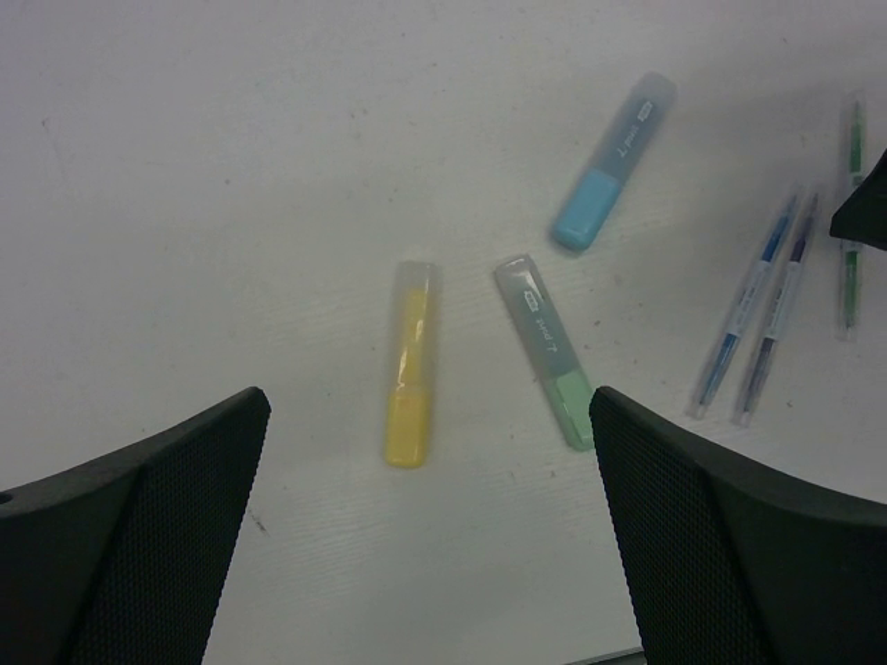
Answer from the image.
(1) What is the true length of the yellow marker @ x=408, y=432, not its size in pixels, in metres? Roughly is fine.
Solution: About 0.12 metres
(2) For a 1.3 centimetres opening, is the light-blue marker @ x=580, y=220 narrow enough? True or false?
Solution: False
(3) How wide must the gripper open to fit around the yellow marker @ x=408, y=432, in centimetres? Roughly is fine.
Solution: About 2 centimetres
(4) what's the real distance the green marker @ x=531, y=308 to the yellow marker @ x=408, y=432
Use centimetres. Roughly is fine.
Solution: About 10 centimetres
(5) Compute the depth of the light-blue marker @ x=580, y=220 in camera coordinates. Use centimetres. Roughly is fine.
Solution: About 31 centimetres
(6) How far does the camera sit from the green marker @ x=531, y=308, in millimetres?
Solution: About 316 millimetres
